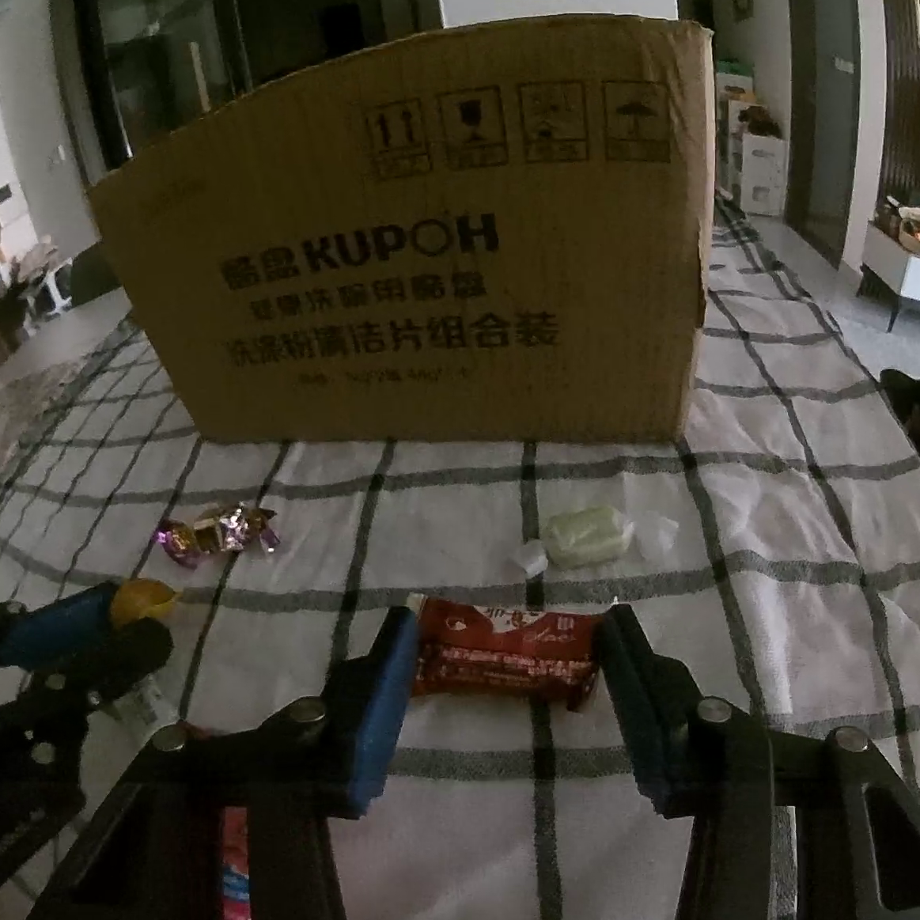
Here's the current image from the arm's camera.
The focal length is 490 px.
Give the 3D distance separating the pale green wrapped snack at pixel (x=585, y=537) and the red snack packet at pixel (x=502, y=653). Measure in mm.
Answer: 50 mm
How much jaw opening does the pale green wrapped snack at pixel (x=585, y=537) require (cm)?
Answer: 1.8 cm
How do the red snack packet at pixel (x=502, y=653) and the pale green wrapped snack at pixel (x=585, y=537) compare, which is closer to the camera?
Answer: the red snack packet
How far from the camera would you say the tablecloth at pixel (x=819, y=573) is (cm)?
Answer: 13.4 cm
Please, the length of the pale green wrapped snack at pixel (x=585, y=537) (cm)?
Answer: 3.0 cm
